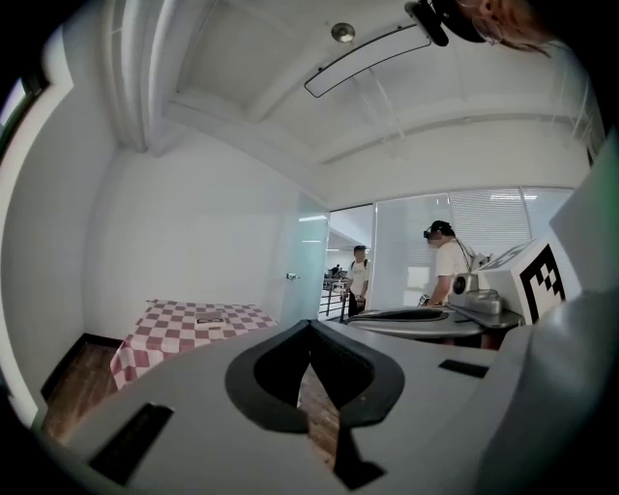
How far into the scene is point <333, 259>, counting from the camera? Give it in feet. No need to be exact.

12 ft

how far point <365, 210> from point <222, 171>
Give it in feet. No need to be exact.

8 ft

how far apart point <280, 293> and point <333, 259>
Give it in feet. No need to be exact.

6 ft

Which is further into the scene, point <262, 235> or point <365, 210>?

point <365, 210>

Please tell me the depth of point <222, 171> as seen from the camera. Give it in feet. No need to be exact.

5 ft

